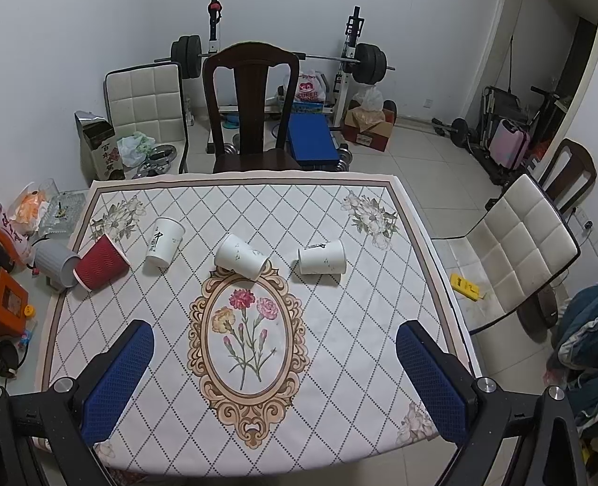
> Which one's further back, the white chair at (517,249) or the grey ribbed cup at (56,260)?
The white chair, I'd say.
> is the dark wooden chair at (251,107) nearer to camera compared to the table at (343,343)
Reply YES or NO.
NO
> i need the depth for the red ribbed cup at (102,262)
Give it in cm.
That's 48.0 centimetres.
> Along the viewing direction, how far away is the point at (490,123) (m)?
Looks like 2.326 metres.
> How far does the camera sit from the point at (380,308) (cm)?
57.7 centimetres.
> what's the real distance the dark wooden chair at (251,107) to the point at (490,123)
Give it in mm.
Around 2535 millimetres.
